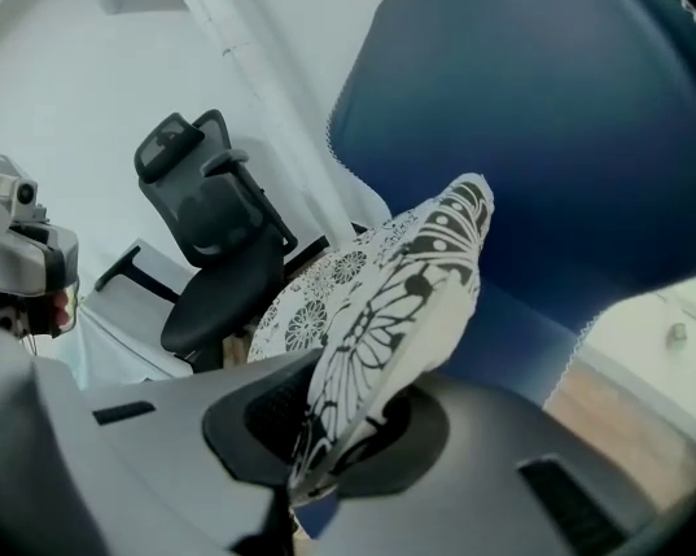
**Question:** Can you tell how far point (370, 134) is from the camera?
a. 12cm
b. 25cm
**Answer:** b

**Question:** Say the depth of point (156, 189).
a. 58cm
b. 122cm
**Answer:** a

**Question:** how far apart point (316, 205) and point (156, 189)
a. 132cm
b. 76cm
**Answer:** b

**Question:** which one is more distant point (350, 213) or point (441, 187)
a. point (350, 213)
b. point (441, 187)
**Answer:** a

